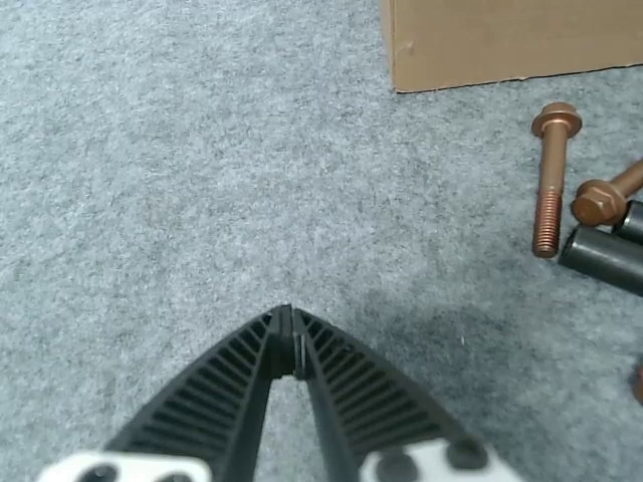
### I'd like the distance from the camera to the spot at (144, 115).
10.6 in.

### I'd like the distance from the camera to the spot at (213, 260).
8.4 in.

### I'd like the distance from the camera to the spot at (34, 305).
8.4 in.

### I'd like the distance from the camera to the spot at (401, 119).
9.5 in.

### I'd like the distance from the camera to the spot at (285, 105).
10.2 in.

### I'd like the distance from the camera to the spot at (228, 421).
3.4 in.

